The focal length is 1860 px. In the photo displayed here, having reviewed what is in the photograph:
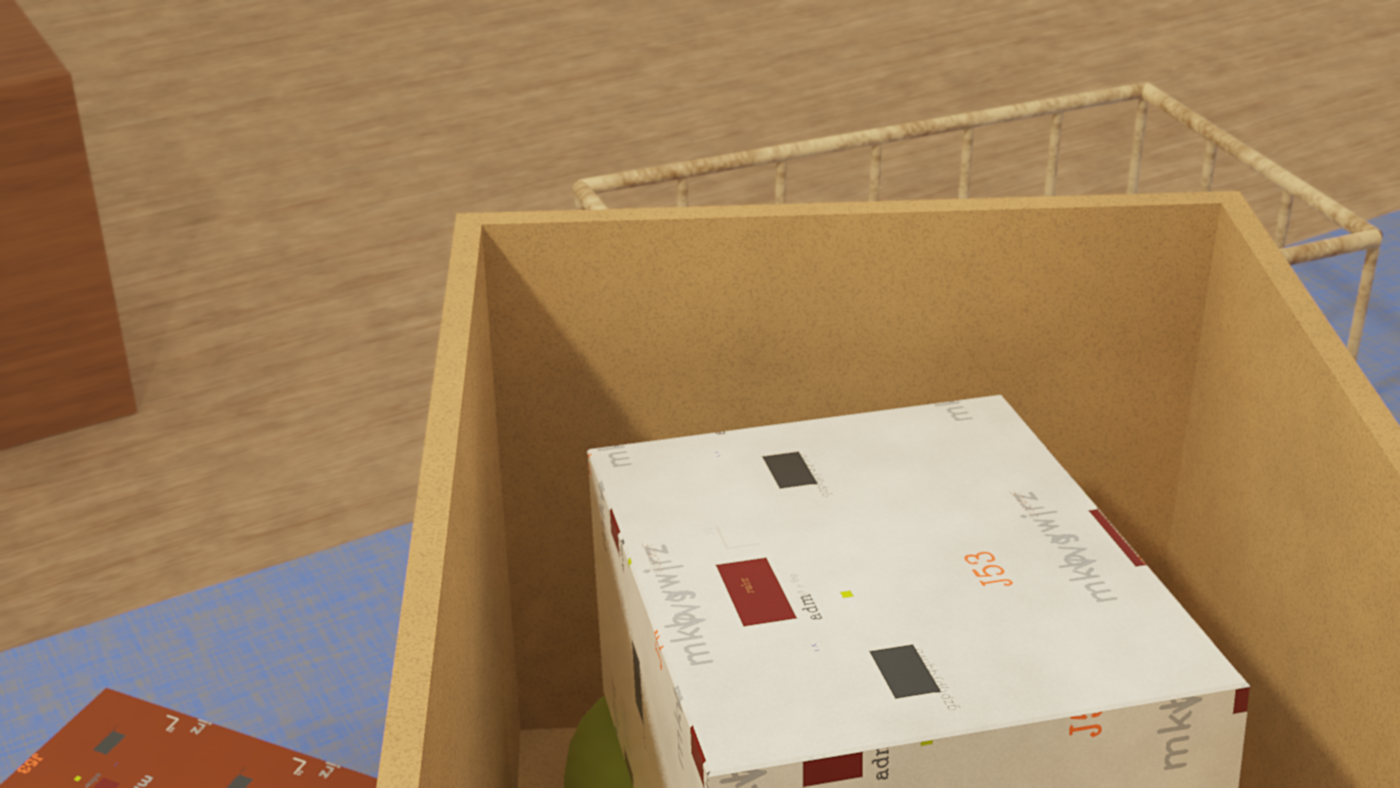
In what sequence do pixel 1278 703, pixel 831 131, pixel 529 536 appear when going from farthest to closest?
pixel 831 131 > pixel 529 536 > pixel 1278 703

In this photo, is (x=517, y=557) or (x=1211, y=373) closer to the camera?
(x=1211, y=373)

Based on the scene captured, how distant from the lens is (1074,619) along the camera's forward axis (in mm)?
490

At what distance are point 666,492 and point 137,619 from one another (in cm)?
32.6

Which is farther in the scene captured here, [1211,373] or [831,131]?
[831,131]

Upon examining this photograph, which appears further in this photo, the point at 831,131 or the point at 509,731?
the point at 831,131

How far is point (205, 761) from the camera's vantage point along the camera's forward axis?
1.979ft

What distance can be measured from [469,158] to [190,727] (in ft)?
8.562

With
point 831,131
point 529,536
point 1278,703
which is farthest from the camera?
point 831,131

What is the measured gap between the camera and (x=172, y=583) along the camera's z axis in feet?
7.107

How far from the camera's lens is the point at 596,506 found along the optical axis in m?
0.581

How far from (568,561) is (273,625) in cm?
16.9

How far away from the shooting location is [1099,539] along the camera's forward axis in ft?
1.725

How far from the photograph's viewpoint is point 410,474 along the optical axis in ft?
7.725

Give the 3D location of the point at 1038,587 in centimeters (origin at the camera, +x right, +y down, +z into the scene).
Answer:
(9.2, 5.2, 50.4)

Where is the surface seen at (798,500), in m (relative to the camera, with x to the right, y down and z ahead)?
(0.029, 0.032, 0.552)

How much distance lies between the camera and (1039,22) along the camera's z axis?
3695 mm

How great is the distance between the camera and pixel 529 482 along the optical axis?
25.93 inches

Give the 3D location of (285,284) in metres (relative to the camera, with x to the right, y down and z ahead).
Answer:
(-0.620, -0.164, 2.788)

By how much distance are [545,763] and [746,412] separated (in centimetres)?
16.2

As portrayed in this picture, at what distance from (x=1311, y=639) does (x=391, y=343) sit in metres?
2.184

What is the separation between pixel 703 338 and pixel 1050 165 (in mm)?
301

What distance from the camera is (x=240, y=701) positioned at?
739mm
